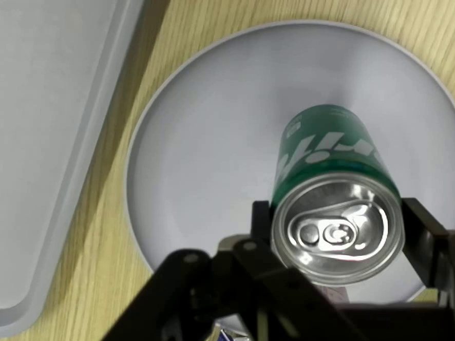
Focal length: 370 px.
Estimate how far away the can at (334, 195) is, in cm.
14.7
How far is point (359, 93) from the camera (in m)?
0.270
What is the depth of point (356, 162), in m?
0.149
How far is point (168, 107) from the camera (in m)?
0.265
